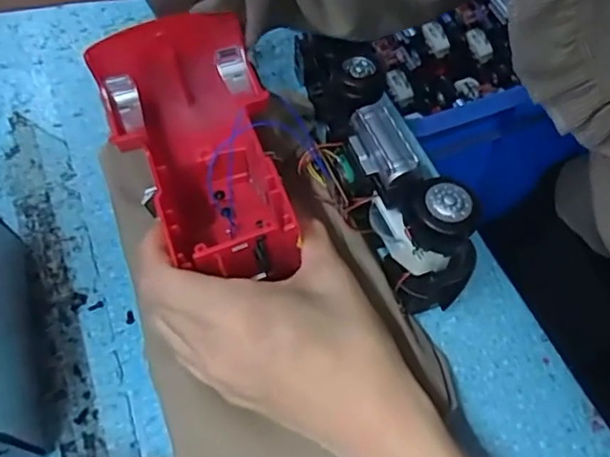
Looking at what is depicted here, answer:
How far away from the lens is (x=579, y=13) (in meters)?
0.18

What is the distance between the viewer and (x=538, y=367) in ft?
0.97

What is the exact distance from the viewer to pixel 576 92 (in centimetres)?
21.2

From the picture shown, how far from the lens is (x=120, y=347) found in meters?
0.33

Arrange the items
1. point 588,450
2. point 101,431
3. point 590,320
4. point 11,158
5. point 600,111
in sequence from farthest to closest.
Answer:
point 590,320 > point 11,158 > point 101,431 > point 588,450 > point 600,111

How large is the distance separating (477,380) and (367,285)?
7.8cm

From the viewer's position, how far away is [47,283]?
352 millimetres

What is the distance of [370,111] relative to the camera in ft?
0.98

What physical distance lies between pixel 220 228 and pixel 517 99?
25.3 cm

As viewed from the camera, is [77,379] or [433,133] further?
[433,133]

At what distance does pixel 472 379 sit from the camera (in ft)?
0.98

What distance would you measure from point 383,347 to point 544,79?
131 millimetres

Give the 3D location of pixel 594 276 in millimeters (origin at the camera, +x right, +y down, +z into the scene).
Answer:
(303, 51, 553)

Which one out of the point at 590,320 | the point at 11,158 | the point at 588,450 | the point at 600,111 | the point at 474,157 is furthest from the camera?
the point at 590,320

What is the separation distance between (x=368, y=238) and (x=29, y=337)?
19.1 cm

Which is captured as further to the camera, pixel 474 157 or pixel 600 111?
pixel 474 157

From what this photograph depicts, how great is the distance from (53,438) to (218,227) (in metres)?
0.13

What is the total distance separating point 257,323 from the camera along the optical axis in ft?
0.77

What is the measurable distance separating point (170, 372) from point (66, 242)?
126 millimetres

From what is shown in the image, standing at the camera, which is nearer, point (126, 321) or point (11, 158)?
point (126, 321)

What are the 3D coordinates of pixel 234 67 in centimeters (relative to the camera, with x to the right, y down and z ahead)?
(-3.6, -8.6, 29.7)

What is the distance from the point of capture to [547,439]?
0.28 meters

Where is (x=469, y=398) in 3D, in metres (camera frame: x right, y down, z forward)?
(0.087, 0.088, 0.294)
